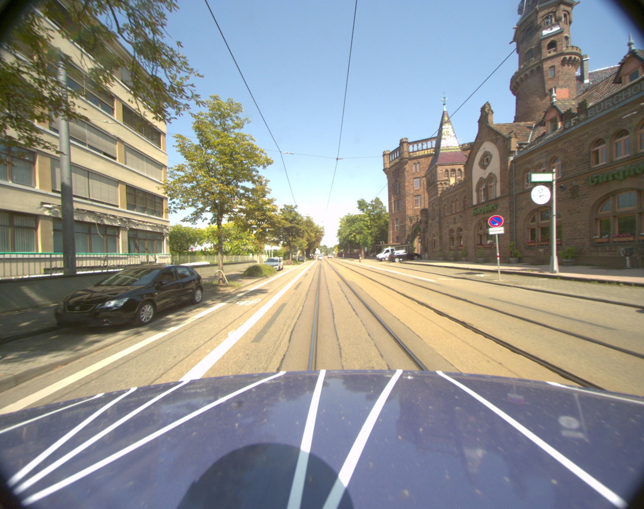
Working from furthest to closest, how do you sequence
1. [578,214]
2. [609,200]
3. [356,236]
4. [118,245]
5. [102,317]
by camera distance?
[356,236]
[118,245]
[578,214]
[609,200]
[102,317]

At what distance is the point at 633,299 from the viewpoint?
23.2 ft

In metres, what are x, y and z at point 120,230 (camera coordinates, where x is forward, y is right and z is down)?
(20.56, -18.47, -2.39)

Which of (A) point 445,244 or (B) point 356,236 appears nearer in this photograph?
(A) point 445,244

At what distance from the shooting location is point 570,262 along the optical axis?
512 inches

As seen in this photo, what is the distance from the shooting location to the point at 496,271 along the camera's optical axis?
573 inches

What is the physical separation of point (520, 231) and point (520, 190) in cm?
301

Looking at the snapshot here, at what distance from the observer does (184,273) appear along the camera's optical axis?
7.59m

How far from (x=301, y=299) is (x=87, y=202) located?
67.6ft

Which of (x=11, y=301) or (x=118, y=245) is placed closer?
(x=11, y=301)

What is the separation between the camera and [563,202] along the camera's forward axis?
1377cm

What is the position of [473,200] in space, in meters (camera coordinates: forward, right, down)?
(21.36, 14.21, -5.32)

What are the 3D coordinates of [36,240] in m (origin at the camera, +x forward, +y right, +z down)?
(14.62, -18.52, -1.07)

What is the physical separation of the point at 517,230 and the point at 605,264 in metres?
5.73

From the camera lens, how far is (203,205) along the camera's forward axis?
11504mm

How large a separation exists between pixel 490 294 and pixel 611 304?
292 centimetres

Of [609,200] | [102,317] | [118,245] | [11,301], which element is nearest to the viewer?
[102,317]

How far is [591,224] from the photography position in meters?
12.4

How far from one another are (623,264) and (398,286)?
11.0 m

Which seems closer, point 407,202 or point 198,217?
point 198,217

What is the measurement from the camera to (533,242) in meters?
16.2

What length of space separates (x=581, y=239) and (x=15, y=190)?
33.2 meters

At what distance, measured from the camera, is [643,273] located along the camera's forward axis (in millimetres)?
10057
